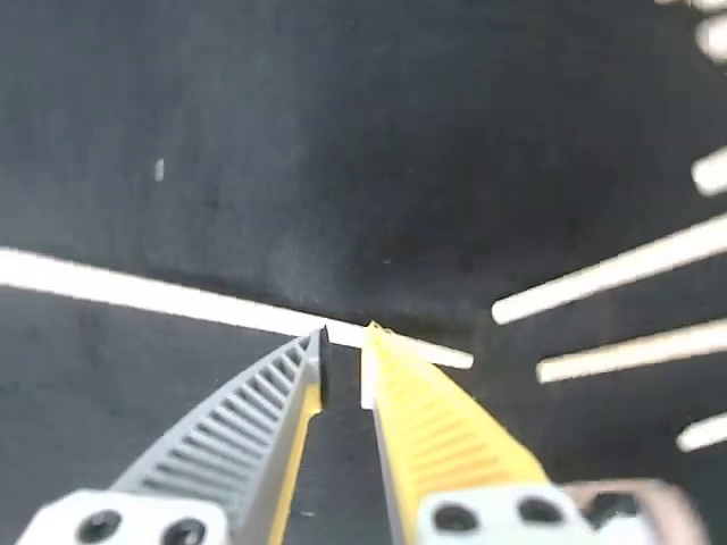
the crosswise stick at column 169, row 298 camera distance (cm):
14.1
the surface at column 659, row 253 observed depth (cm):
13.7
